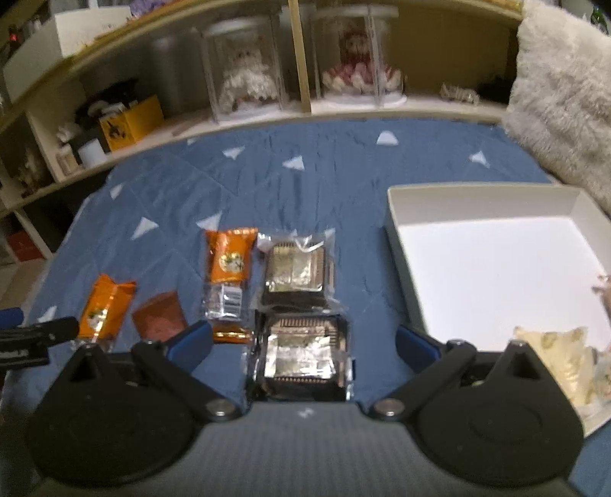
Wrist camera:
Operator: Point to a wooden shelf.
Robot: [267, 119]
Operator: Locate a white box and estimate the distance from the camera (millimeters).
Robot: [497, 268], 249 mm
Operator: Judging by depth only, is the spot at pixel [432, 108] nearer to the viewer than the spot at pixel [139, 179]?
Robot: no
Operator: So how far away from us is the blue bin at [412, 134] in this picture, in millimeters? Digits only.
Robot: not visible
Operator: Find a brown packet. Give the pixel, then the depth in millimeters.
Robot: [160, 317], 240 mm
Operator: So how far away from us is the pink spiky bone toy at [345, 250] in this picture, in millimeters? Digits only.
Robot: not visible
Operator: Tell me the distance from the camera to the spot at pixel [242, 64]. Give it in millimeters. Digits only.
Robot: 458
